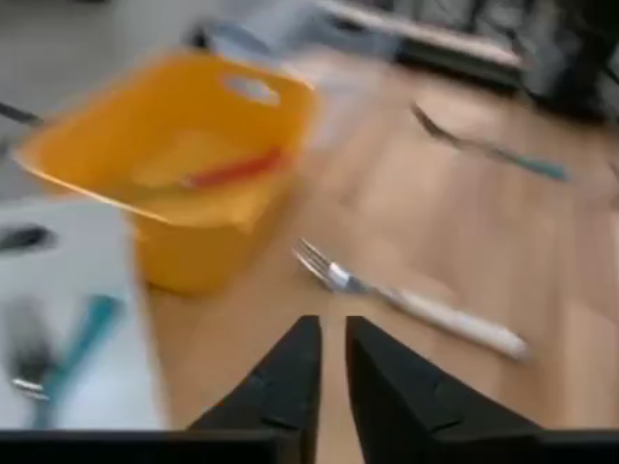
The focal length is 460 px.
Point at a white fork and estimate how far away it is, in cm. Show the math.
Location: (491, 336)
Edge pixels: (296, 255), (526, 356)
Size in the image = √((526 − 296)² + (356 − 255)²) = 251 px
Real size ≈ 17.4 cm
Depth = focal length × real size ÷ size in the image = 460 × 17.4 ÷ 251 = 31.9 cm
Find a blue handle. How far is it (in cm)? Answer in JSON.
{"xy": [105, 308], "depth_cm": 23.9}
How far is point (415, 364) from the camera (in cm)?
7.8
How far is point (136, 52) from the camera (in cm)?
253.5
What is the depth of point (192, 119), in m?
0.424
